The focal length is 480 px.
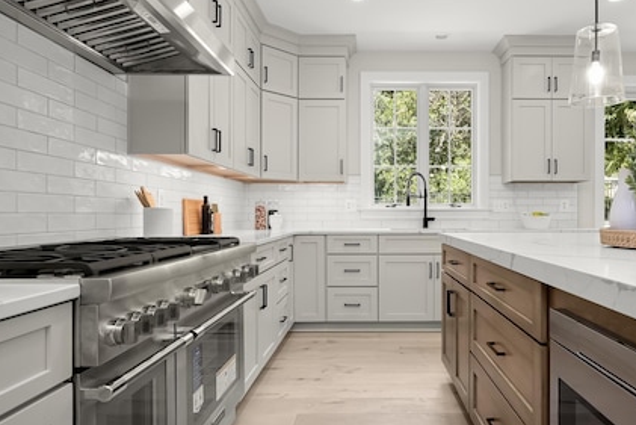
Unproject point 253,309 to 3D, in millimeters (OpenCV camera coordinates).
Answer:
(-356, 547, 2762)

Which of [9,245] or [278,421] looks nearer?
[9,245]

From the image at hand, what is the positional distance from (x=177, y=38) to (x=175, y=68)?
0.36 meters

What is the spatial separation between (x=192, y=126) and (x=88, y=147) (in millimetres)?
550

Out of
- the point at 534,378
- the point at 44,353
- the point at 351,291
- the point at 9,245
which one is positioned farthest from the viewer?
the point at 351,291

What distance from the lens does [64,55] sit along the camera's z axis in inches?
84.0

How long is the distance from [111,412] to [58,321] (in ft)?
1.03

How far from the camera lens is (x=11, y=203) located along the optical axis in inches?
72.4

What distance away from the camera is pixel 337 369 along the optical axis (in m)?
3.16

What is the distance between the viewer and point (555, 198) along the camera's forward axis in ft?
15.0

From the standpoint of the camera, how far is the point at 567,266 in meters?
1.00

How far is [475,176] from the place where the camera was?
474 centimetres

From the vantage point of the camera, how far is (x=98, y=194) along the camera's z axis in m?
2.38

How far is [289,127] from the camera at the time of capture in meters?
4.41

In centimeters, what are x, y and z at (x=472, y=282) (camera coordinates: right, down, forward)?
(70, 31, 209)

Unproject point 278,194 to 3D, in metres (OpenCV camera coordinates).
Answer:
(-0.37, -0.18, 4.79)

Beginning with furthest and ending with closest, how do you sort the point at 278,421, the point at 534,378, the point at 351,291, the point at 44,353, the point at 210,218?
1. the point at 351,291
2. the point at 210,218
3. the point at 278,421
4. the point at 534,378
5. the point at 44,353

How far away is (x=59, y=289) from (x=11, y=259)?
1.28 feet

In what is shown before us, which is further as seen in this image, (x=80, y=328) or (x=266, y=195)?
(x=266, y=195)

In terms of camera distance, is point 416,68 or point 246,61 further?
point 416,68

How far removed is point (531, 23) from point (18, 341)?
429 cm

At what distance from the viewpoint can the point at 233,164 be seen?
11.2ft

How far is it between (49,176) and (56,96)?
338mm
